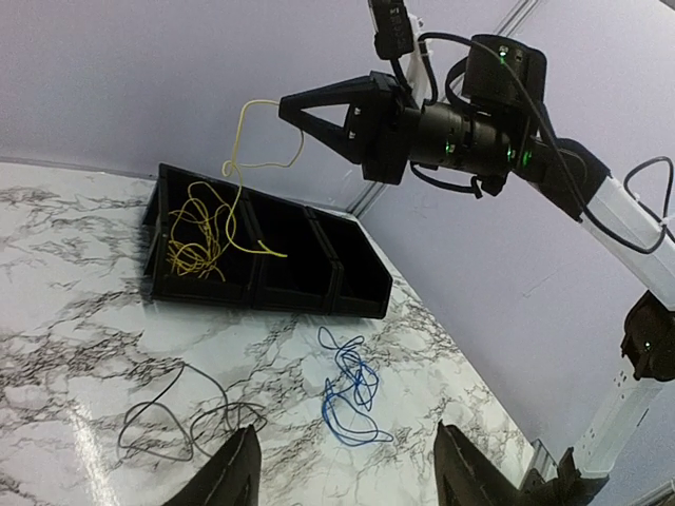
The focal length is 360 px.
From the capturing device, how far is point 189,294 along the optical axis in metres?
0.352

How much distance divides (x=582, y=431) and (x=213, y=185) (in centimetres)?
83.3

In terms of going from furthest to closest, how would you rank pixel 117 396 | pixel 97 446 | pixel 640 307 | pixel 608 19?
pixel 608 19 → pixel 640 307 → pixel 117 396 → pixel 97 446

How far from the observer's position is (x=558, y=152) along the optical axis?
0.247 m

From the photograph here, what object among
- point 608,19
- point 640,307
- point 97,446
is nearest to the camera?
point 97,446

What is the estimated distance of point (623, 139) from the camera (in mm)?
544

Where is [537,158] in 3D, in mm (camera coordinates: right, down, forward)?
(159, -83, 255)

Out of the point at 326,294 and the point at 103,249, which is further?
the point at 326,294

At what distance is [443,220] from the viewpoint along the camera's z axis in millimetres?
806

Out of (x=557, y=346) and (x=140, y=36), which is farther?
(x=557, y=346)

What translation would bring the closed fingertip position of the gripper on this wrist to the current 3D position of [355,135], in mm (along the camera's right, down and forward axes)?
(8, -151, 175)

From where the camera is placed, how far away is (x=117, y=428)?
0.764 feet

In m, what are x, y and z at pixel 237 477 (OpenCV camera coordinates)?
(-0.026, 0.053, 0.073)

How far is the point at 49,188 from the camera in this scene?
345mm

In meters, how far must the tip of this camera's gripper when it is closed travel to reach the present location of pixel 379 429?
0.364

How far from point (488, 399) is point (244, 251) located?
1.780ft

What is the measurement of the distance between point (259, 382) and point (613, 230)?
1.273ft

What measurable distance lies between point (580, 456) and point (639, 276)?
0.284 m

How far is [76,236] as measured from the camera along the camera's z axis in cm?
33.4

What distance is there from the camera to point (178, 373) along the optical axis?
1.022ft

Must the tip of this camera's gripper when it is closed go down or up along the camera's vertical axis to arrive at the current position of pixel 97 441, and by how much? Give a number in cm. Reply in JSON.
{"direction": "down", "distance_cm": 9.2}

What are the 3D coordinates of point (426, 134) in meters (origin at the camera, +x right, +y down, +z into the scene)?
(0.064, -0.098, 0.261)

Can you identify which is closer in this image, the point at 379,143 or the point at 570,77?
the point at 379,143

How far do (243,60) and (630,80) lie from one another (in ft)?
2.516

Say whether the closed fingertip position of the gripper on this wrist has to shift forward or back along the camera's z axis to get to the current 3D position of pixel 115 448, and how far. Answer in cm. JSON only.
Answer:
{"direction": "forward", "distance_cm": 12.6}

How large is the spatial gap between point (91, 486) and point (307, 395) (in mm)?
256

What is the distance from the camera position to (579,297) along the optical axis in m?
0.608
